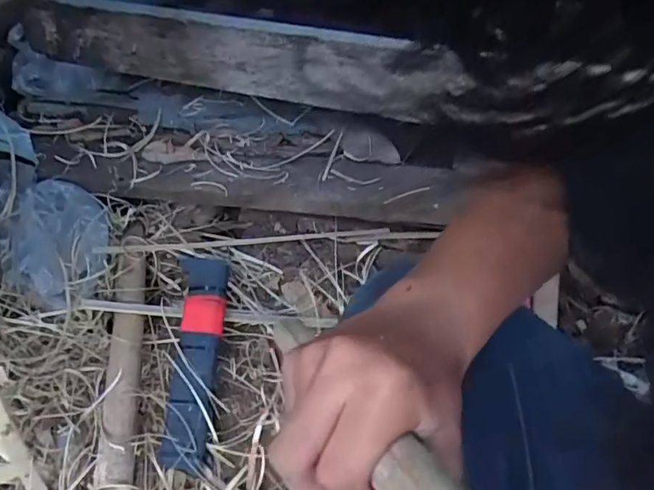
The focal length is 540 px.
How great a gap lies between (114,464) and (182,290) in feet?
1.082

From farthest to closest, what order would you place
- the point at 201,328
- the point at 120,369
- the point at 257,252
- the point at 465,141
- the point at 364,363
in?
the point at 465,141 → the point at 257,252 → the point at 201,328 → the point at 120,369 → the point at 364,363

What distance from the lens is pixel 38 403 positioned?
691 mm

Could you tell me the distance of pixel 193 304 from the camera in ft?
2.605

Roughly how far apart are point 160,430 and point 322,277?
370mm

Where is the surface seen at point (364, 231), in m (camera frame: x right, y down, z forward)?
(0.068, -0.024, 0.990)

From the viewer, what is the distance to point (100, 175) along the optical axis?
0.950 metres

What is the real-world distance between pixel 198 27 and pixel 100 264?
0.406 metres

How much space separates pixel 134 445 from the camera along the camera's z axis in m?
0.649

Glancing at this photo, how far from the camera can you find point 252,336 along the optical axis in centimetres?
85.8

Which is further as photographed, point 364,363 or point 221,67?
point 221,67

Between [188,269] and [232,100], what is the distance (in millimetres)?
392

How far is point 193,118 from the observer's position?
107.1 cm

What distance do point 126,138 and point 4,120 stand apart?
0.713 ft

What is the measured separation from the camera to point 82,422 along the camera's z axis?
26.34 inches

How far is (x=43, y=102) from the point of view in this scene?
3.460 ft

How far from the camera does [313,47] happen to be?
0.808 meters

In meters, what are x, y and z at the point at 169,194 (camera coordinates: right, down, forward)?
(-0.279, -0.090, 0.943)

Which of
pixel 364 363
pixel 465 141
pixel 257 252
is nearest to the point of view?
pixel 364 363

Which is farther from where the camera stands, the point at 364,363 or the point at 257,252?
the point at 257,252

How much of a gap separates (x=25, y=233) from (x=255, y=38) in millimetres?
493

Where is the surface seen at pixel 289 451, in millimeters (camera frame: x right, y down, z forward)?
(-15, 80, 210)

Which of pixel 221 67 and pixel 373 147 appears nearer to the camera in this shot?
pixel 221 67
